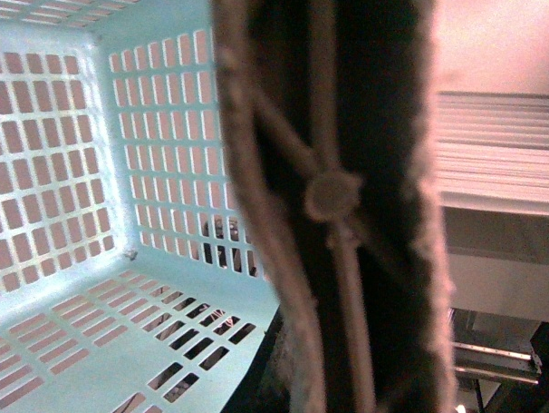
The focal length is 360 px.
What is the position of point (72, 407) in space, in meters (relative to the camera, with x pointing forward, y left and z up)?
(0.206, 0.118, -0.117)

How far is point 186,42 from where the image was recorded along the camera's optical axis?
25.6 centimetres

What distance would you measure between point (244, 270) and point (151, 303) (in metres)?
0.076

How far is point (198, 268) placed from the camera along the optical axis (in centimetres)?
30.8

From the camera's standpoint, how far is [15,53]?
9.83 inches

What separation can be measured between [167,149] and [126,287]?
12.0 centimetres

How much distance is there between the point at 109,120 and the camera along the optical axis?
0.303 m

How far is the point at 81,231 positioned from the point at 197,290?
4.71 inches

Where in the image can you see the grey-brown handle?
(341,201)

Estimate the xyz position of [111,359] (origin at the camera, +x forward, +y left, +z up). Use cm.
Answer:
(23.7, 10.8, -10.2)

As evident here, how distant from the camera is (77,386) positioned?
21.9cm

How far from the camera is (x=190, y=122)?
0.904ft

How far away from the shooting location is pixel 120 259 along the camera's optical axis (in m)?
0.336

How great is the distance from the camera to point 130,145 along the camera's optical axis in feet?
1.005

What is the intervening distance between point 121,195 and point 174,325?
13.3 cm
